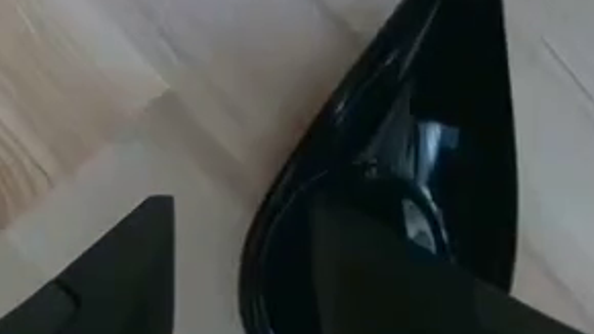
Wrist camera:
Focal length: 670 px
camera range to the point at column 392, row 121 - 12.4 centimeters
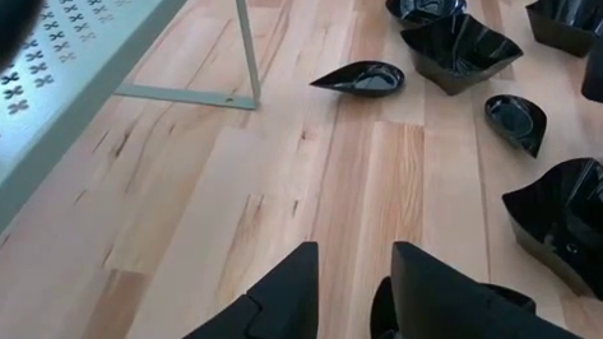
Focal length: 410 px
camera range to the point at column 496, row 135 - 34.9 centimeters
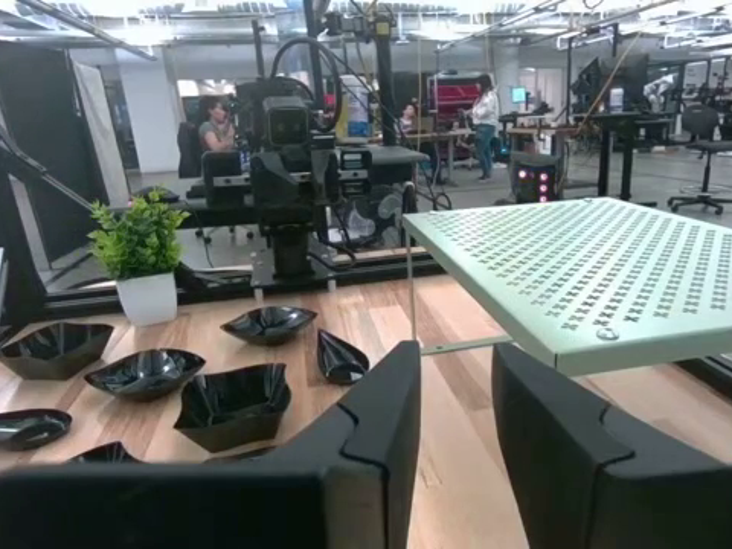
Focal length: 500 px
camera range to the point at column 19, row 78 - 293.6 centimeters
